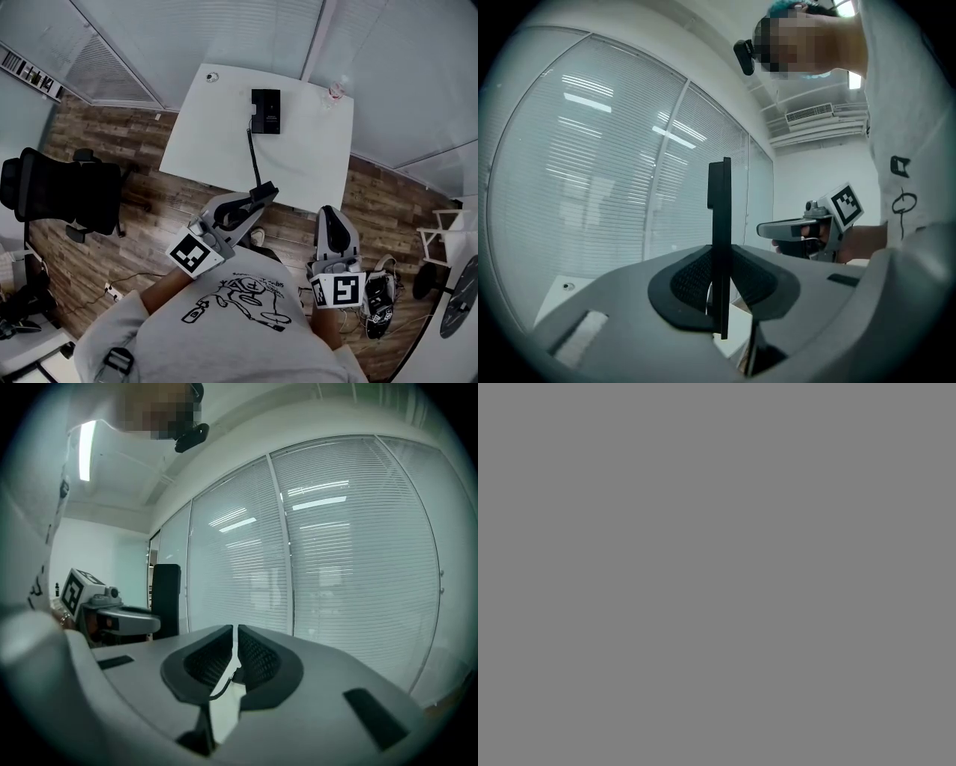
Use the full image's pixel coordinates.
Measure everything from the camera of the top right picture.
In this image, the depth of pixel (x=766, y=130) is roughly 204 cm.
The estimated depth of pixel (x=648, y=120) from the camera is 59 cm.
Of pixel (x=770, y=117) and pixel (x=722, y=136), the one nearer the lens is pixel (x=722, y=136).
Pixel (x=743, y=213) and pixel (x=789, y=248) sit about 110 cm from each other.
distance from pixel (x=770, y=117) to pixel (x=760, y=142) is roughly 105 cm
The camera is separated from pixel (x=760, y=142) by 172 cm.
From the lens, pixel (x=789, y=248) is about 17 cm away.
